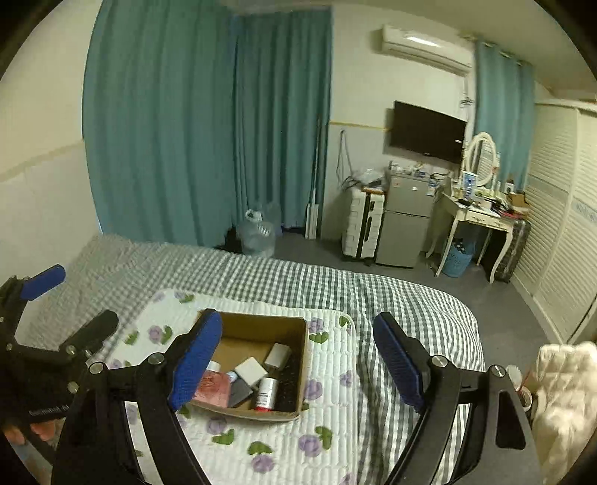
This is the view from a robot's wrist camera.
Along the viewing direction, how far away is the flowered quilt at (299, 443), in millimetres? 309
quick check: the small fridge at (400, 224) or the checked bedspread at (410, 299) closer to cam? checked bedspread
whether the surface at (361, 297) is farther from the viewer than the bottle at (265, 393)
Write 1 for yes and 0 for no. 1
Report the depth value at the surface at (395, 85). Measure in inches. 60.5
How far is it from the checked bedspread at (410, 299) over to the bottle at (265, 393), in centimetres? 43.9
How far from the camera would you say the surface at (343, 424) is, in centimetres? 32.7
